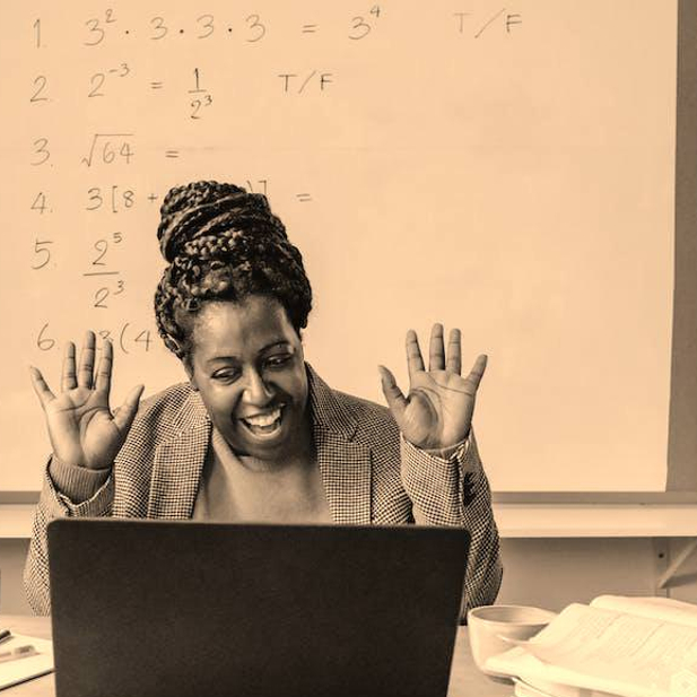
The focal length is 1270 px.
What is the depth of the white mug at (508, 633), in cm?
125.5
